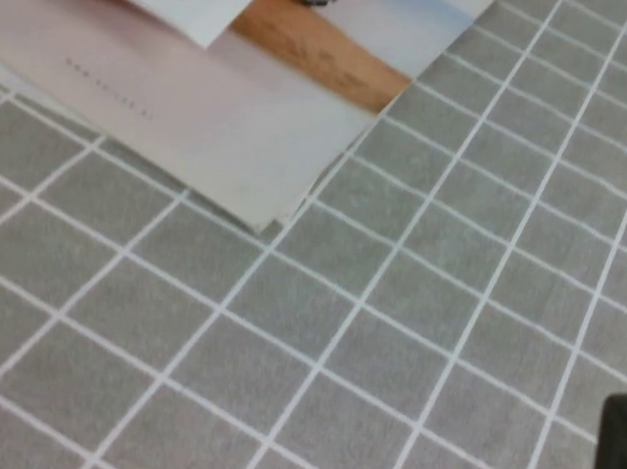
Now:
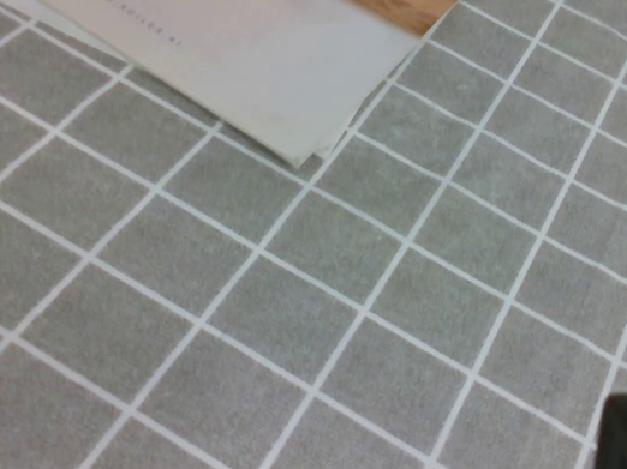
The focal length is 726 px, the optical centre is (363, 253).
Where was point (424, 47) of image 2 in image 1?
[380, 123]
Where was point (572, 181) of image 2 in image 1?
[513, 248]
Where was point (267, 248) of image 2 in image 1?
[228, 308]
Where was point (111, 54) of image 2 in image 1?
[85, 125]
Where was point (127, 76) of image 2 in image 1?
[100, 146]
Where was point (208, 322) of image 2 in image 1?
[170, 376]
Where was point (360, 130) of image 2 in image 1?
[319, 198]
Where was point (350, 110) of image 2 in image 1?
[309, 180]
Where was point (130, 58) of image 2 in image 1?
[103, 129]
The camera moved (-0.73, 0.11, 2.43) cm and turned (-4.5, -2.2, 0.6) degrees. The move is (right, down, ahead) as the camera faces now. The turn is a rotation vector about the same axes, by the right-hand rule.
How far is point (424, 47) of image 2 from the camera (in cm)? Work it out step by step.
In image 1: (380, 123)
Lens distortion: small
Without the rotation = (380, 123) rotated by (4.5, 2.2, -0.6) degrees = (407, 63)
Disparity in x = 407 − 424 = -17 px
Pixels from centre = 407 − 363 = 44 px
Depth = (focal length × move right − pixels from centre × move ahead) / disparity = (726 × (-0.73) − 44 × 2.43) / (-17) = (-529.98 − 106.92) / (-17) = -636.9 / (-17) = 37.5 cm
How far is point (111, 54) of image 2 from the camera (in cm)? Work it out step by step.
In image 1: (85, 125)
Lens distortion: small
Without the rotation = (85, 125) rotated by (4.5, 2.2, -0.6) degrees = (111, 70)
Disparity in y = 70 − 54 = 16 px
Pixels from centre = 70 − 253 = -183 px
Depth = (focal length × move down − pixels from centre × move ahead) / disparity = (726 × 0.11 − (-183) × 2.43) / 16 = (79.86 − (-444.69)) / 16 = 524.55 / 16 = 32.8 cm
